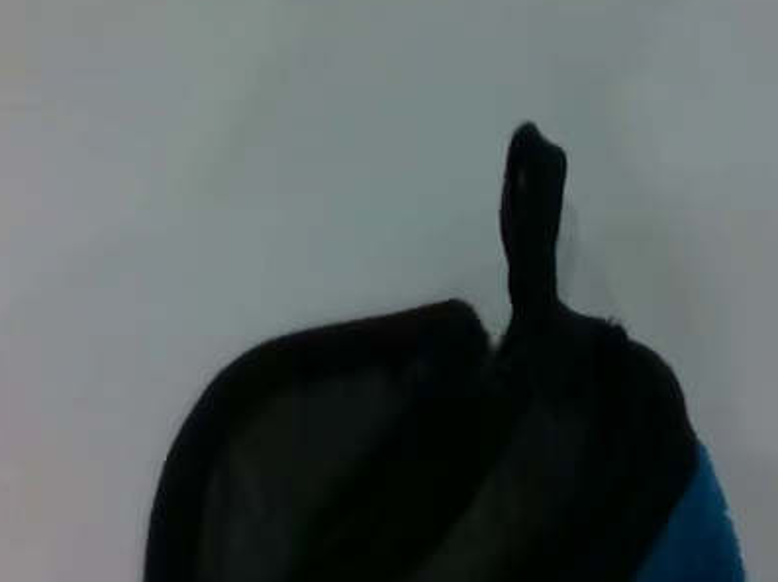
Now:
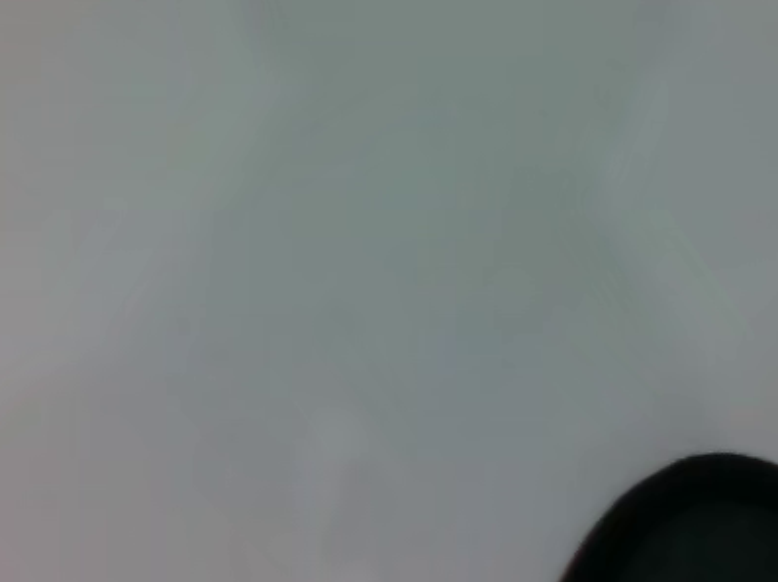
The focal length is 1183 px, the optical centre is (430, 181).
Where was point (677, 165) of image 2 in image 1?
[698, 223]
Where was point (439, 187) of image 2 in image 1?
[444, 233]
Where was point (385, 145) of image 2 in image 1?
[388, 184]
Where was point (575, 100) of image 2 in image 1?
[593, 146]
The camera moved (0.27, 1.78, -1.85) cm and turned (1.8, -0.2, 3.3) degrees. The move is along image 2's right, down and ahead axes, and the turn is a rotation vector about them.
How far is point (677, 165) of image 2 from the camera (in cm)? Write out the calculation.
In image 1: (698, 223)
Lens distortion: small
Without the rotation = (698, 223) rotated by (-1.8, 0.2, -3.3) degrees = (706, 245)
Parallax in y = 245 - 165 = 80 px
Pixels from centre = 245 - 181 = 64 px
Depth = (focal length * move down - pixels from centre * move ahead) / parallax = (1183 * 1.78 - 64 * (-1.85)) / 80 = (2105.74 - (-118.4)) / 80 = 2224.14 / 80 = 27.8 cm
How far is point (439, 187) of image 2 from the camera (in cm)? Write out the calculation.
In image 1: (444, 233)
Lens distortion: small
Without the rotation = (444, 233) rotated by (-1.8, 0.2, -3.3) degrees = (452, 269)
Parallax in y = 269 - 187 = 82 px
Pixels from centre = 269 - 181 = 88 px
Depth = (focal length * move down - pixels from centre * move ahead) / parallax = (1183 * 1.78 - 88 * (-1.85)) / 82 = (2105.74 - (-162.8)) / 82 = 2268.54 / 82 = 27.7 cm
